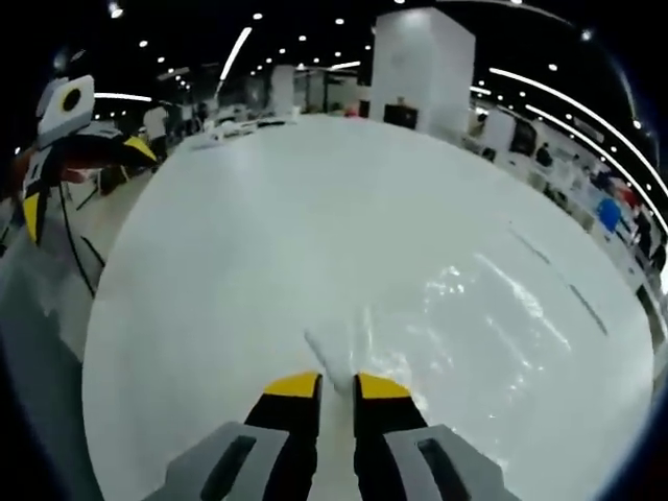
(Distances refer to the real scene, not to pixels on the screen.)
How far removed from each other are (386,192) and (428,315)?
0.620 ft

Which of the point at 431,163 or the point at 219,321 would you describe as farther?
the point at 431,163

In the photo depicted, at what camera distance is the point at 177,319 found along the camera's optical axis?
0.459ft

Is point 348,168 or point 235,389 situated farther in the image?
point 348,168

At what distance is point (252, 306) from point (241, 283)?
0.026 meters

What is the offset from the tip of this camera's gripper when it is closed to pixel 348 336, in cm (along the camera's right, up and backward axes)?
(-0.2, 0.6, -1.4)

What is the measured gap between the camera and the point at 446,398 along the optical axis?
0.357 feet

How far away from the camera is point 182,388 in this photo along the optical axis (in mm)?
104

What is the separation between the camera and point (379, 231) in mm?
222

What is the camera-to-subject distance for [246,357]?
0.417 ft

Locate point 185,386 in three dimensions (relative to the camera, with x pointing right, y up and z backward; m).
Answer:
(-0.100, -0.083, -0.105)

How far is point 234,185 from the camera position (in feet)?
0.976

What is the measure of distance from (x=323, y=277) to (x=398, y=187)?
0.199 metres

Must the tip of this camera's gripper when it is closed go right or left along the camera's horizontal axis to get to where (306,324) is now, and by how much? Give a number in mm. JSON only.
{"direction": "left", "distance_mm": 31}

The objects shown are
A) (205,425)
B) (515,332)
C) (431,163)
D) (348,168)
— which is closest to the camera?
(205,425)

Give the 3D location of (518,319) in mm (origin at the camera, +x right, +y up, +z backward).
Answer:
(168, -52, -146)

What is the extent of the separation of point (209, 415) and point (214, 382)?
24mm

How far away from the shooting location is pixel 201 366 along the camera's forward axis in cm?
11.8

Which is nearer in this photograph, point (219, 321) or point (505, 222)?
point (219, 321)

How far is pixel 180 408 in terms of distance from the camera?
0.093m

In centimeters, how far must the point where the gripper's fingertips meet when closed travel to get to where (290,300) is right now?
6.2

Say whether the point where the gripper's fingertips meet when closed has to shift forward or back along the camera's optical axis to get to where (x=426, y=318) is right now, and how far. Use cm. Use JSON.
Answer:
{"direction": "forward", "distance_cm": 2.4}

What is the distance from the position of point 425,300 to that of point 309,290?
92 millimetres

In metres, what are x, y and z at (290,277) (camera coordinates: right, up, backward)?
(-0.036, -0.012, -0.176)

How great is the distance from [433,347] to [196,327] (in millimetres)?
173

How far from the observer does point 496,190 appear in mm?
344

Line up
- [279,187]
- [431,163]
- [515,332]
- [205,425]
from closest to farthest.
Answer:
[205,425], [515,332], [279,187], [431,163]
